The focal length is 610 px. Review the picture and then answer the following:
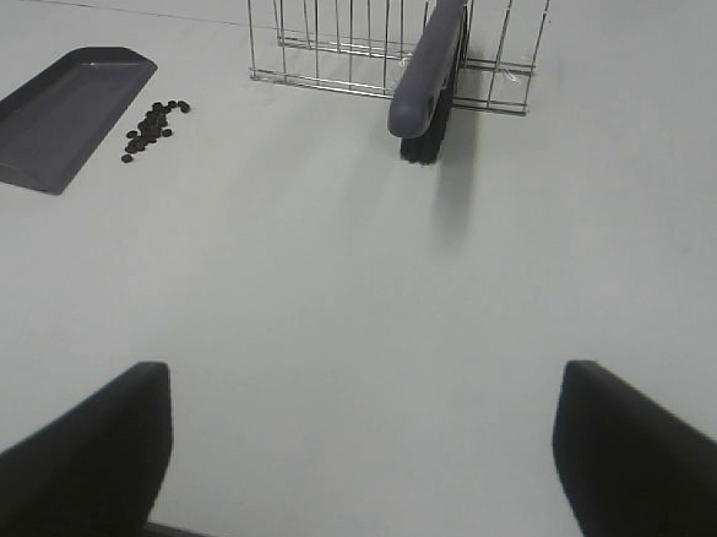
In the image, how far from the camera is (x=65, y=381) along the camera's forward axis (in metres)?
0.415

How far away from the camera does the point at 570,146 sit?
0.584 m

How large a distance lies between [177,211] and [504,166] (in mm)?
296

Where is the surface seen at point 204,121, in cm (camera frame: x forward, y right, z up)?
(61.2, -15.4, 14.7)

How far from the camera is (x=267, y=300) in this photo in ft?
1.507

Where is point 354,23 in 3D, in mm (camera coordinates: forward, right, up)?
(750, -5, 302)

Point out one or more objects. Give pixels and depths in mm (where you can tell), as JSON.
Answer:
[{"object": "wire rack", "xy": [374, 43]}, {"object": "brush", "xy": [432, 64], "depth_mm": 439}, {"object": "dustpan", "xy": [58, 113], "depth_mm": 614}, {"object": "beans", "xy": [153, 126], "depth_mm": 604}]

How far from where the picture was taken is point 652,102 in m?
0.631

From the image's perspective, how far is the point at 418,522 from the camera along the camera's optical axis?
35.5 centimetres

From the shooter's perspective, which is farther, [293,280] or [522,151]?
[522,151]

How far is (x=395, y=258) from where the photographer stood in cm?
48.8

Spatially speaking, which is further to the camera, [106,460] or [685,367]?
[685,367]

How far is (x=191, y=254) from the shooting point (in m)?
0.490

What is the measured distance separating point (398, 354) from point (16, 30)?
0.632 m

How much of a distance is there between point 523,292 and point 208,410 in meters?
0.241

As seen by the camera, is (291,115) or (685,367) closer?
(685,367)

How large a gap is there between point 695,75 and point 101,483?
74.3 cm

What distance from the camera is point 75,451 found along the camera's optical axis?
0.277 ft
